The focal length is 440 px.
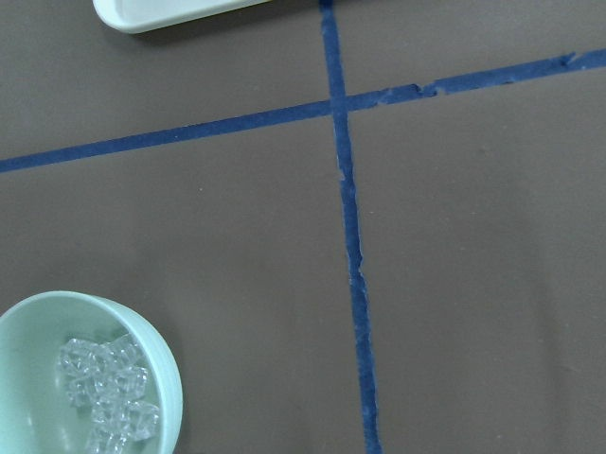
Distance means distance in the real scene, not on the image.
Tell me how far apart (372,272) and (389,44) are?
0.463 ft

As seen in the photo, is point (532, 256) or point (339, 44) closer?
point (532, 256)

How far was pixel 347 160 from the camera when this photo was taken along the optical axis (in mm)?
272

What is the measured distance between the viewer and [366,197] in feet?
0.878

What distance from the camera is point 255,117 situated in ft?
0.951

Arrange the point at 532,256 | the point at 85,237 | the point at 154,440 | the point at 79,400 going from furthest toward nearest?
the point at 85,237 > the point at 79,400 > the point at 154,440 > the point at 532,256

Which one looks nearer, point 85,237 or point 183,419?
point 183,419

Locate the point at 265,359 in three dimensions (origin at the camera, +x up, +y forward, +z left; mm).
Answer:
(-85, 276, 24)

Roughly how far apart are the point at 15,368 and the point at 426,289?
266 mm

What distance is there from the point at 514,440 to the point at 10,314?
29.6 cm

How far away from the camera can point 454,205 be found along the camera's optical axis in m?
0.255

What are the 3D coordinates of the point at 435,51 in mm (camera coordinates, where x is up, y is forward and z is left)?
(105, 263, -79)

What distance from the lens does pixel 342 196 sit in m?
0.272

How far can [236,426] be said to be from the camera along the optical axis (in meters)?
0.278

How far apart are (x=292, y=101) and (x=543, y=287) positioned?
0.186 m

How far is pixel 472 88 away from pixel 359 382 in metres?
0.186

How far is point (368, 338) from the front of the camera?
261 mm

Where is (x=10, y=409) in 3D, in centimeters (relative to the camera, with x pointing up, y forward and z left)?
(-12.0, 28.3, 19.1)

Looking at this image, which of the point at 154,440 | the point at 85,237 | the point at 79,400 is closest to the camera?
the point at 154,440

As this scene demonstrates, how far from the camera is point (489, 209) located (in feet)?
0.820

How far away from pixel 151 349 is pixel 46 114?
21.1cm

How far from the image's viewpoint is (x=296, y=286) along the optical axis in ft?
0.901
